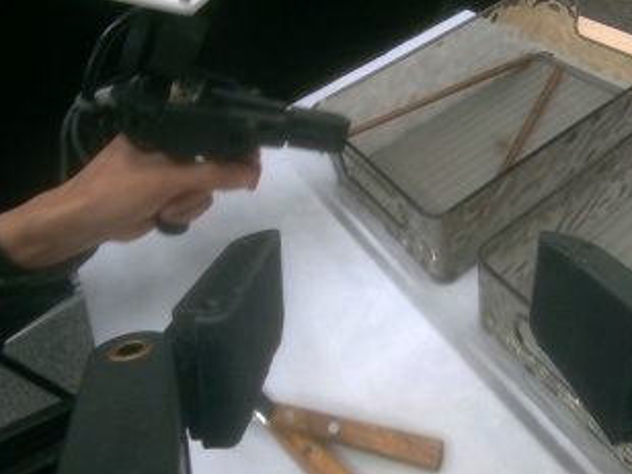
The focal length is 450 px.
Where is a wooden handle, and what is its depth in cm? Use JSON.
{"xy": [417, 450], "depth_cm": 24.0}
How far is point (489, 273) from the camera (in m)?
0.23
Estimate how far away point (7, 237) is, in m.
0.26
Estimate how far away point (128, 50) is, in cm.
23.9
